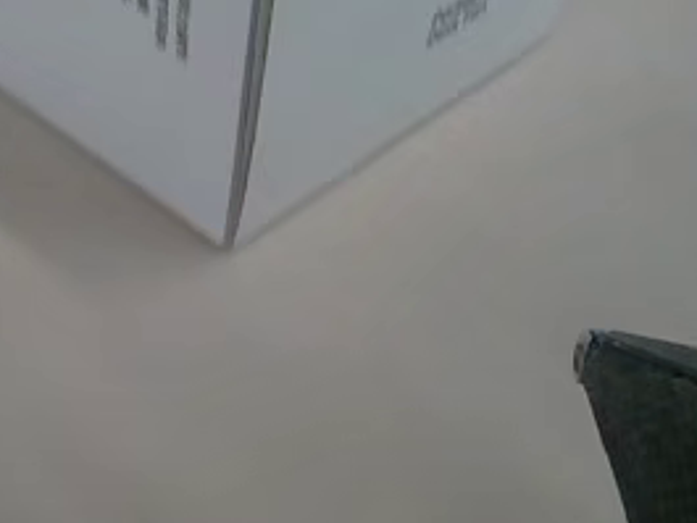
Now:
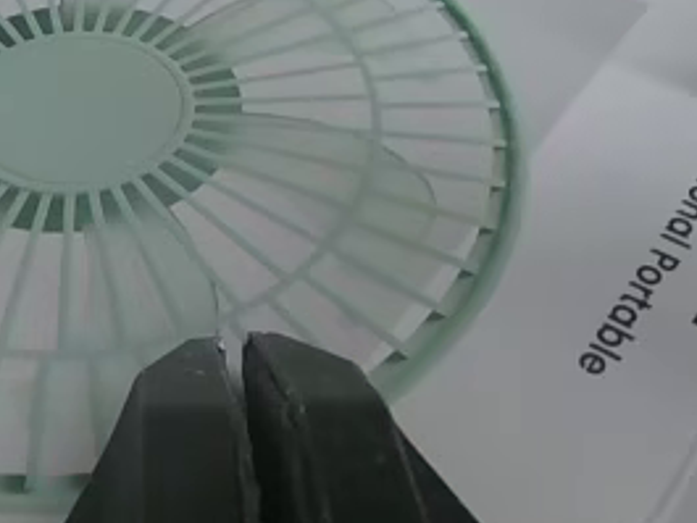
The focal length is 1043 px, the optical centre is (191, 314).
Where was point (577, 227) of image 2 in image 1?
out of view
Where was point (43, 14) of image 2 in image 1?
out of view
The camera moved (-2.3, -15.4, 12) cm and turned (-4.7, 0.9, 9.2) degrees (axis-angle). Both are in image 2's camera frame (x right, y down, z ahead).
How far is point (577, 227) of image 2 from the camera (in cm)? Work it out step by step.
Same point in image 1: out of view, so can't triangulate
Depth ≈ 11.8 cm
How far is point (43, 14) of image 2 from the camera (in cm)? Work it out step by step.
Same point in image 1: out of view, so can't triangulate
Depth ≈ 14.3 cm
